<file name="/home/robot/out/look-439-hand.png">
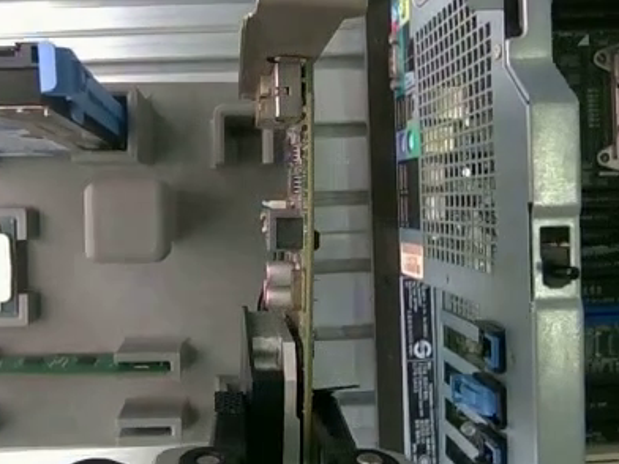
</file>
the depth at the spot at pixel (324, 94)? 36.7 centimetres
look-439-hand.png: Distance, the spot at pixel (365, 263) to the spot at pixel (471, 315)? 11.7 centimetres
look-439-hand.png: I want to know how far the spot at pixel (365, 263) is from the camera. 37.4 centimetres
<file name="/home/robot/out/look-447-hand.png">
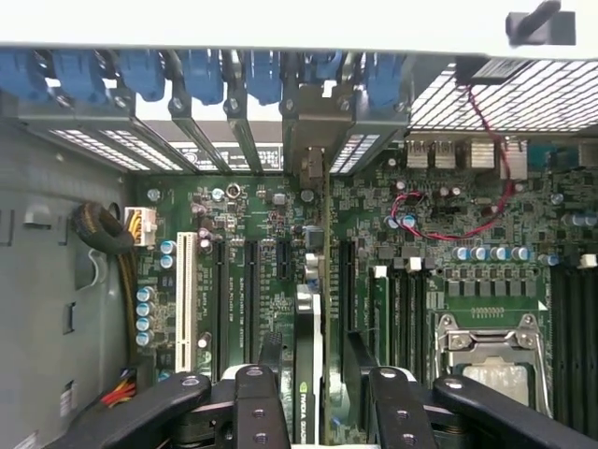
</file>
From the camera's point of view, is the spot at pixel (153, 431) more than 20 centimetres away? no
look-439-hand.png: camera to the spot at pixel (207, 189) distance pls 35.5 centimetres
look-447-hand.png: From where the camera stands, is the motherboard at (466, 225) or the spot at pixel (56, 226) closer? the spot at pixel (56, 226)
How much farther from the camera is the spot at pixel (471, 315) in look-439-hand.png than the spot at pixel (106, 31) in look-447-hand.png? 17.3 centimetres
